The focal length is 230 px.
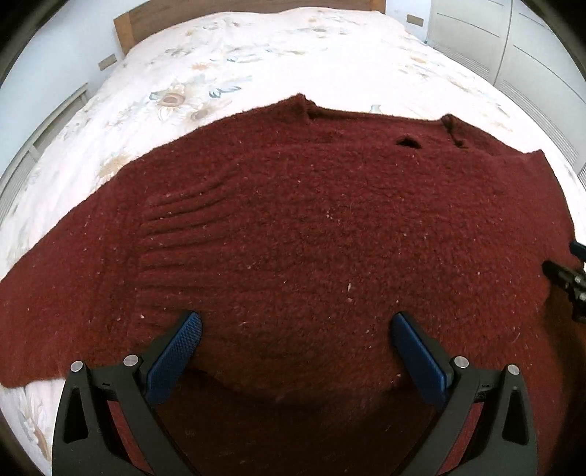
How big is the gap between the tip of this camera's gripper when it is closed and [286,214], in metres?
0.054

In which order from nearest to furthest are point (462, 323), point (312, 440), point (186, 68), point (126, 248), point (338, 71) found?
point (312, 440) < point (462, 323) < point (126, 248) < point (338, 71) < point (186, 68)

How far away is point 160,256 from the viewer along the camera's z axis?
0.131 meters

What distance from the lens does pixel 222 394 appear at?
9.6cm

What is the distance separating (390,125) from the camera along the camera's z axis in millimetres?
178

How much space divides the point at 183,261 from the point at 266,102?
8.23 inches

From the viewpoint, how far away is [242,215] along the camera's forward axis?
0.137 meters

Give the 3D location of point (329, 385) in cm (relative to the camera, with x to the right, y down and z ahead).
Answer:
(1.7, 6.9, 9.6)

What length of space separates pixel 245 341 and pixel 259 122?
0.169 metres

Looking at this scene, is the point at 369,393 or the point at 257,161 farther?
the point at 257,161

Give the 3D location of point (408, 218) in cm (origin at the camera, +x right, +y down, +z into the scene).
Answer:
(7.4, -1.9, 13.2)

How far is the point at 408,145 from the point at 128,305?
10.00 inches

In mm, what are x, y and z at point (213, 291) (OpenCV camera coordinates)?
(-46, 25, 120)

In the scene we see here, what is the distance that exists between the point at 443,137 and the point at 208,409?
30.1 cm

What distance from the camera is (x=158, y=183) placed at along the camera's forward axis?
6.12 inches

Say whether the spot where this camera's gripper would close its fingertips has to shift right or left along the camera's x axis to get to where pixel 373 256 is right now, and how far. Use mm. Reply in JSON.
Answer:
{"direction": "right", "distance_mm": 45}

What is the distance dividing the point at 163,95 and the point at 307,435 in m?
0.498

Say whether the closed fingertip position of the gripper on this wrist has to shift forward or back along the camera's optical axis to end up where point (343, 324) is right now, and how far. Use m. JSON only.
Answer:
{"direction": "back", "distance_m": 0.022}

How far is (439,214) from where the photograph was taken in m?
0.133

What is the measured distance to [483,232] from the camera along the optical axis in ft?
0.421

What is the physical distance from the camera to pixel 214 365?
0.336 feet

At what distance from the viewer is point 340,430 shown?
0.084 metres

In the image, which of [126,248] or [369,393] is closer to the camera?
[369,393]

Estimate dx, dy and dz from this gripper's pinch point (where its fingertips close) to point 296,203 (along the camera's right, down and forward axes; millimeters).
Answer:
(1, -62, 7)

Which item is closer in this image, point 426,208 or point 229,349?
point 229,349

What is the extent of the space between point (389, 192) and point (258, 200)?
88mm

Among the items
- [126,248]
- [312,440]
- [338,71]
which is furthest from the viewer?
[338,71]
